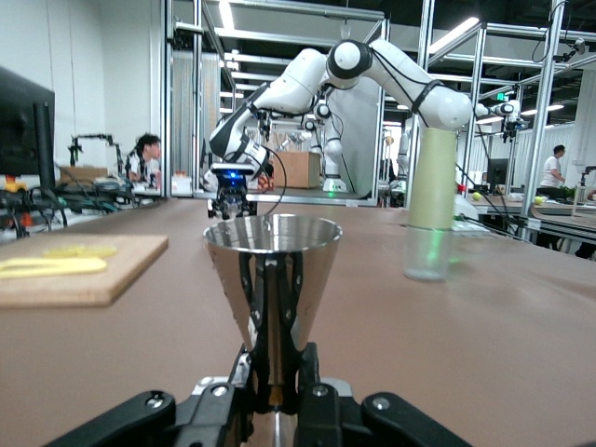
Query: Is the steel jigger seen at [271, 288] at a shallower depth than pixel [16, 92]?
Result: Yes
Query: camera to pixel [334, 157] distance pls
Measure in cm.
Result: Maybe 300.7 centimetres.
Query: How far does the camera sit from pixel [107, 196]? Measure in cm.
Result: Pixel [107, 196] sits about 138.1 centimetres away.
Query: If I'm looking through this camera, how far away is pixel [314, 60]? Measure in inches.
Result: Around 40.1 inches.
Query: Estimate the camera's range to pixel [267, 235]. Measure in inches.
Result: It's 6.1 inches away.
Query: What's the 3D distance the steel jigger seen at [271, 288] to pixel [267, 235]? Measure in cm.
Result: ~4.7 centimetres
